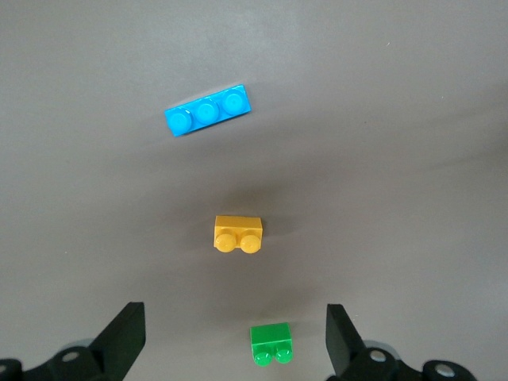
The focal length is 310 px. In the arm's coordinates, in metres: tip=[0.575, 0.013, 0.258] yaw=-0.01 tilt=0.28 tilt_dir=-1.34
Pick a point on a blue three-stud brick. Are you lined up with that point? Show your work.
Blue three-stud brick: pixel (208, 113)
Where the gripper would land: (234, 171)
Offset right in the picture ≈ -0.025 m
Offset up in the picture ≈ 0.083 m
Picture right, in the arm's axes = (cos(yaw), sin(yaw)) = (cos(-0.01), sin(-0.01)) = (1.000, -0.010)
Picture up, in the arm's axes = (-sin(yaw), cos(yaw)) = (0.010, 1.000)
Move = offset right × picture right + offset up × picture up = -0.025 × (1.000, -0.010) + 0.083 × (0.010, 1.000) = (-0.024, 0.083) m
Target = tip + move = (0.575, 0.013) + (-0.024, 0.083) = (0.551, 0.096) m
Length of the move = √((-0.024)² + 0.083²) = 0.086 m
Lined up (within 0.02 m)? 0.086 ≥ 0.02, so no
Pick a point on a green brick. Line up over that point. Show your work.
Green brick: pixel (271, 344)
Where the gripper would land: (234, 171)
Offset right in the picture ≈ 0.044 m
Offset up in the picture ≈ -0.260 m
Picture right, in the arm's axes = (cos(yaw), sin(yaw)) = (cos(-0.01), sin(-0.01)) = (1.000, -0.010)
Picture up, in the arm's axes = (-sin(yaw), cos(yaw)) = (0.010, 1.000)
Move = offset right × picture right + offset up × picture up = 0.044 × (1.000, -0.010) + (-0.260) × (0.010, 1.000) = (0.041, -0.260) m
Target = tip + move = (0.575, 0.013) + (0.041, -0.260) = (0.616, -0.247) m
Length of the move = √(0.041² + (-0.260)²) = 0.263 m
Lined up already (within 0.02 m)? 0.263 ≥ 0.02, so no
